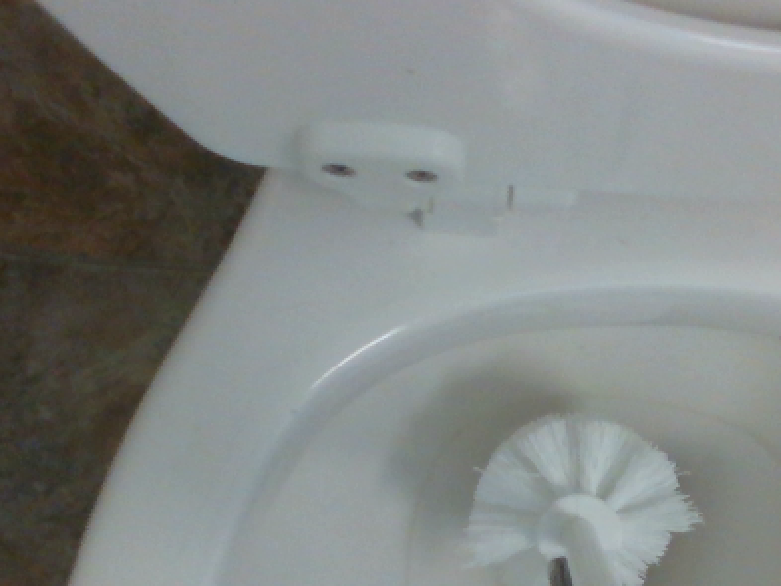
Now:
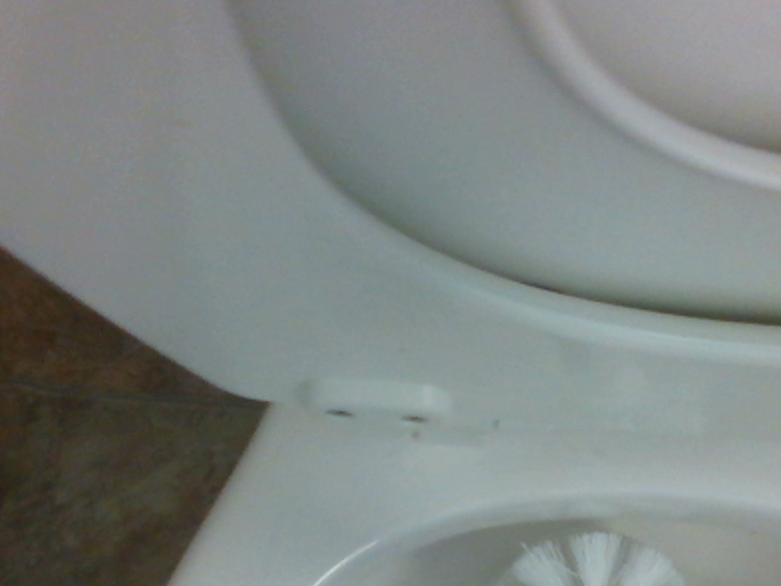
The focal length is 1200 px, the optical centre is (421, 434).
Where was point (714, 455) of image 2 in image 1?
[753, 242]
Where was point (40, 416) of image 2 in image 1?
[9, 281]
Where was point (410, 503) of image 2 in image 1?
[416, 296]
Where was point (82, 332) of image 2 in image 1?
[52, 192]
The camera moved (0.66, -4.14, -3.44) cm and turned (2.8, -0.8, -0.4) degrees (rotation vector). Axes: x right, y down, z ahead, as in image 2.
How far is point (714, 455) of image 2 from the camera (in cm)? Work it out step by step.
Same point in image 1: (753, 242)
Lens distortion: small
Corrected for the turn = (753, 242) rotated by (-2.8, 0.8, 0.4) degrees = (770, 303)
Disparity in y = 303 - 455 = -152 px
Pixels from centre = 303 - 434 = -131 px
Depth = (focal length × move down - pixels from centre × move ahead) / disparity = (1200 × (-4.14) - (-131) × (-3.44)) / (-152) = (-4968 - 450.64) / (-152) = -5418.64 / (-152) = 35.6 cm
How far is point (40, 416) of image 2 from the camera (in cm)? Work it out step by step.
Same point in image 1: (9, 281)
Lens distortion: small
Corrected for the turn = (9, 281) rotated by (-2.8, 0.8, 0.4) degrees = (31, 338)
Disparity in y = 338 - 416 = -78 px
Pixels from centre = 338 - 434 = -96 px
Depth = (focal length × move down - pixels from centre × move ahead) / disparity = (1200 × (-4.14) - (-96) × (-3.44)) / (-78) = (-4968 - 330.24) / (-78) = -5298.24 / (-78) = 67.9 cm
